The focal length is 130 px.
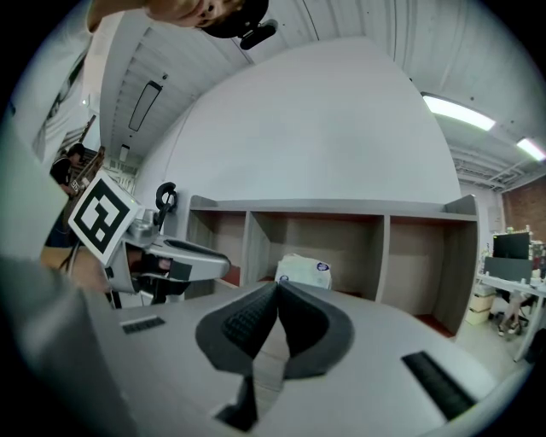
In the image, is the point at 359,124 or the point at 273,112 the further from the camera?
the point at 273,112

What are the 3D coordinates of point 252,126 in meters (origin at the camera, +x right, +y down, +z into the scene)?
(-0.115, -0.459, 0.567)

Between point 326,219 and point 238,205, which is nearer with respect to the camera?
point 326,219

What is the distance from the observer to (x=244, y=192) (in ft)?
1.688

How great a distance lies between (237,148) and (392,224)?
0.692 meters

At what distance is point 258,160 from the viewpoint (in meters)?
0.510

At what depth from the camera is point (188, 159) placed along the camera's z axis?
2.703 feet

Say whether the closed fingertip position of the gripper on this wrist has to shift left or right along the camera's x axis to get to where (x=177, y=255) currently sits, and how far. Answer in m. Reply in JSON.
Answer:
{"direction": "left", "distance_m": 0.096}

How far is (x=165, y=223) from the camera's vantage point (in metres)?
0.845

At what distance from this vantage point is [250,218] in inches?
12.82

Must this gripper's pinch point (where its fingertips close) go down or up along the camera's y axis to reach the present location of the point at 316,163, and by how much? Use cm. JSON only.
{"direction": "up", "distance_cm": 23.4}

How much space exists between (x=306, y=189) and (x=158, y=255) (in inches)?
15.57

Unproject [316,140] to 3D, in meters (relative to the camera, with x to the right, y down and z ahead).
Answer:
(0.145, -0.278, 0.413)

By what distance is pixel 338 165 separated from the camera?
36.9 cm

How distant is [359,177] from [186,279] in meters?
0.452

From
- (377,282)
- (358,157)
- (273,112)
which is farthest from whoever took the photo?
(273,112)

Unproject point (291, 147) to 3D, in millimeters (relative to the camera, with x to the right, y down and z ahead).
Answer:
(59, -267, 452)

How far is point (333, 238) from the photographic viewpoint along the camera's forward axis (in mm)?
348

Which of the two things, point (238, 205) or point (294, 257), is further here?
point (238, 205)

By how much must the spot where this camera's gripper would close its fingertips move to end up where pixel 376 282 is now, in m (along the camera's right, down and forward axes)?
(0.198, 0.069, 0.087)

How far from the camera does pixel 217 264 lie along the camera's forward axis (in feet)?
0.493

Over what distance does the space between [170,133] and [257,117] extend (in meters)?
1.824

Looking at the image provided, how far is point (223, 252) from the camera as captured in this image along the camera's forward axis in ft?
1.684

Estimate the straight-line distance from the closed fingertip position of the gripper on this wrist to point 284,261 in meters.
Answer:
0.207

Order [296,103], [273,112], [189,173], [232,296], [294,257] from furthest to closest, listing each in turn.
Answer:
[189,173] → [273,112] → [296,103] → [294,257] → [232,296]

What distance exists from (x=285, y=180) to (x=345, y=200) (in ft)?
0.684

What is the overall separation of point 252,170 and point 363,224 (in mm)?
449
